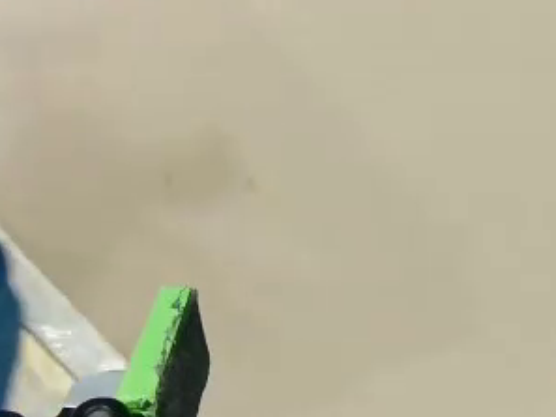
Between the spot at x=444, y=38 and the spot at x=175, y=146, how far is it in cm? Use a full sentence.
In the real scene, the spot at x=175, y=146 and the spot at x=444, y=38 are separated by 21.4 cm, point to point.
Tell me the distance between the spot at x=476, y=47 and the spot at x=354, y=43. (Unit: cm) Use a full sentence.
Between the spot at x=476, y=47 and the spot at x=354, y=43, the distance is 9.4 cm.
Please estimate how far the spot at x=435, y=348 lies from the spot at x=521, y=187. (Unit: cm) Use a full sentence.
Measured point to point, the spot at x=435, y=348 and the spot at x=521, y=187 are 14.4 cm apart.
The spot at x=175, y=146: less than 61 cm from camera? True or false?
True.
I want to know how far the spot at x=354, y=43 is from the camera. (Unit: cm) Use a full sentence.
Judging by eye, the spot at x=354, y=43 is 47.9 cm from the camera.
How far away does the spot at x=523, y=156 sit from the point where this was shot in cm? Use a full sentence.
Relative to the camera, the spot at x=523, y=156 sits at a depth of 50.1 cm.
